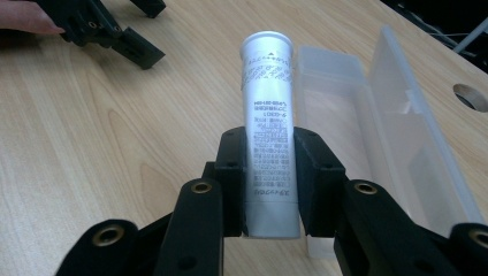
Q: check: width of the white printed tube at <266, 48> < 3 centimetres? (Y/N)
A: Y
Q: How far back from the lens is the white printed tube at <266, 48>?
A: The white printed tube at <266, 48> sits about 11.6 centimetres away.
